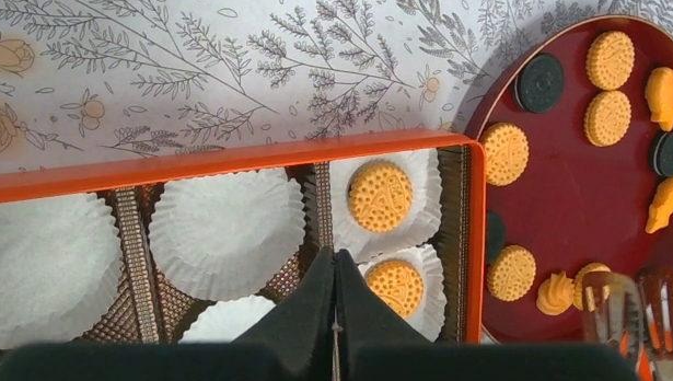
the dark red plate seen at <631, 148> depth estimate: 0.436 m
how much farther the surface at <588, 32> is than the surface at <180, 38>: 0.113 m
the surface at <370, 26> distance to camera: 0.312 m
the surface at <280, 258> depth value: 0.302 m
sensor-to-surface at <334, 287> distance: 0.111 m
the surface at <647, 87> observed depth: 0.420 m
